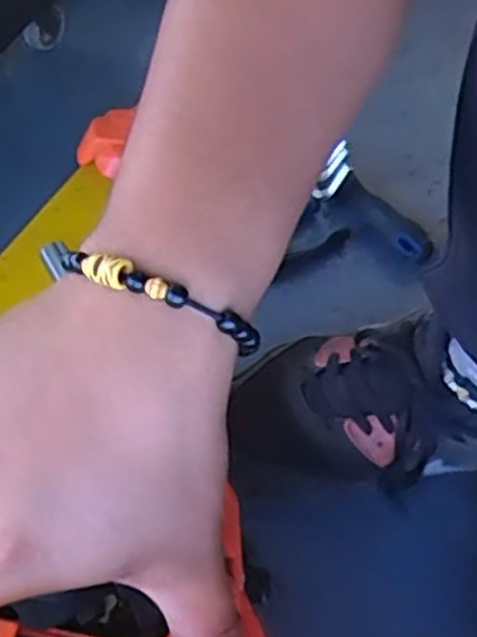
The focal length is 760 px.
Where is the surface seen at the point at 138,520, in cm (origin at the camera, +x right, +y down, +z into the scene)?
(-3.0, 6.0, 22.9)

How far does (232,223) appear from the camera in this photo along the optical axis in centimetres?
24.3

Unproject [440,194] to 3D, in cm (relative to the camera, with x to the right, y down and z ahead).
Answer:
(18.5, -11.6, 72.8)

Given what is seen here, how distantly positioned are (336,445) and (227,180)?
0.299 metres

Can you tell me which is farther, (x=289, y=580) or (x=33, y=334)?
(x=289, y=580)

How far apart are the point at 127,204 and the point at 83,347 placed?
0.170 feet

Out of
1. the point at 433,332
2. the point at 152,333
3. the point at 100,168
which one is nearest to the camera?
the point at 152,333

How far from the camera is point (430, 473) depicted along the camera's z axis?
531 mm

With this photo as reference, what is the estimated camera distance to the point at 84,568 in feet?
0.742

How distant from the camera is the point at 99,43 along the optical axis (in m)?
0.827

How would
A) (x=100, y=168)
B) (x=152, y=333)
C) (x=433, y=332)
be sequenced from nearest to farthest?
(x=152, y=333), (x=433, y=332), (x=100, y=168)

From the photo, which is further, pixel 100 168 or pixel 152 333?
pixel 100 168

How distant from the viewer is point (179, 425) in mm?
234

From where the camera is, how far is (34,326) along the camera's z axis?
238 mm

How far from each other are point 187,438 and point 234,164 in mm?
89

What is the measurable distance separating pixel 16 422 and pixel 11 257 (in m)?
0.437

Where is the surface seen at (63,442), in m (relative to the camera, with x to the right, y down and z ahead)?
(-0.052, 0.037, 0.223)

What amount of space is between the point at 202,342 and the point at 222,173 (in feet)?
0.184

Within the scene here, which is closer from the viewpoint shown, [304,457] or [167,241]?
[167,241]

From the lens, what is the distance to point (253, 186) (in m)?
0.250

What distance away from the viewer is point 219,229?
0.241 m

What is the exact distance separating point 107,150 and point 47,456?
508 mm

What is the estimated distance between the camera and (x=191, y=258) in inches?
9.33
